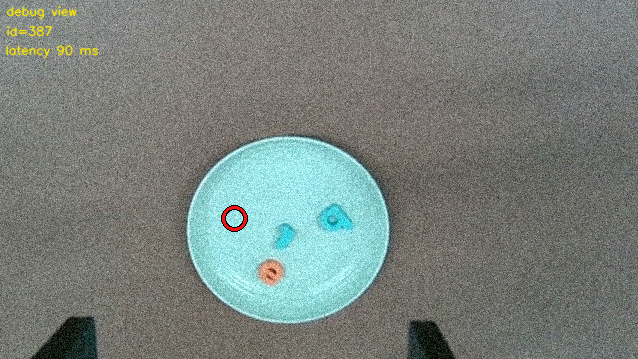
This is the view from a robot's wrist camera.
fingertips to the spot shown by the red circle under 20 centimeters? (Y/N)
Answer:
N.
